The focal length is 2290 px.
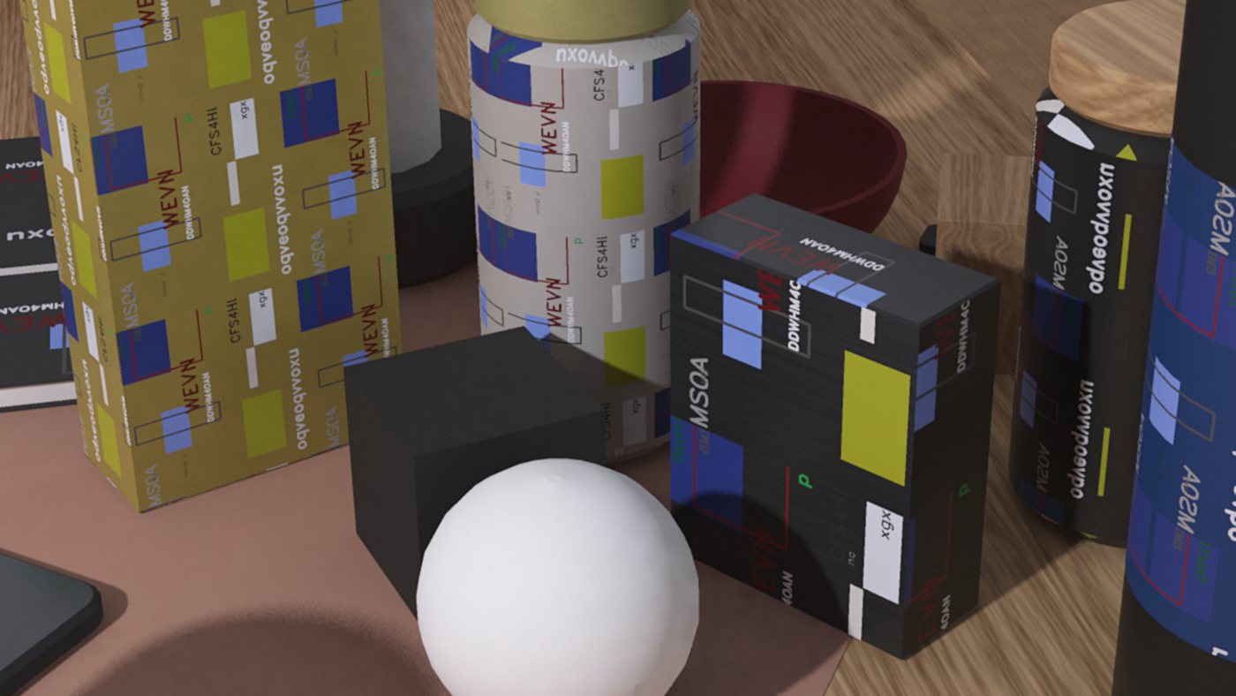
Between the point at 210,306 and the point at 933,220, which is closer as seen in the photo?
the point at 210,306

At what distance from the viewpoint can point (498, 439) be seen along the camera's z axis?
57.4cm

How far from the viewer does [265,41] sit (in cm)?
60.5

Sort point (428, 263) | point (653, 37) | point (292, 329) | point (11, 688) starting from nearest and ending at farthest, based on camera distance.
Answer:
point (11, 688), point (653, 37), point (292, 329), point (428, 263)

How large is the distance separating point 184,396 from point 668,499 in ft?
0.451

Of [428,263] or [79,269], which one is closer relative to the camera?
[79,269]

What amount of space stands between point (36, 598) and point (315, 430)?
104 mm

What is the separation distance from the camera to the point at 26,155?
84.4 centimetres

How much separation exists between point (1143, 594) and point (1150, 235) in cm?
9.7

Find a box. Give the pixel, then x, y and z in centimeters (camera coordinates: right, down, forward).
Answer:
[832, 418], at (5.2, 1.7, 56.1)

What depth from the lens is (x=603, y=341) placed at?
63.7 centimetres

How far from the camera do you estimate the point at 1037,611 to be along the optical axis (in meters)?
0.594

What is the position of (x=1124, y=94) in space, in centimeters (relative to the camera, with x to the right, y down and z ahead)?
(12.4, -6.2, 56.0)

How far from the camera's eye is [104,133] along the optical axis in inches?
23.19

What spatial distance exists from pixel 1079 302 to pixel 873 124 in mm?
205

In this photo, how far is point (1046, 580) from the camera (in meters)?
0.607

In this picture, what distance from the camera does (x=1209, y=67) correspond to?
462 mm

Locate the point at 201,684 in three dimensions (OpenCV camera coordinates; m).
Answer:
(-0.104, 0.084, 0.570)
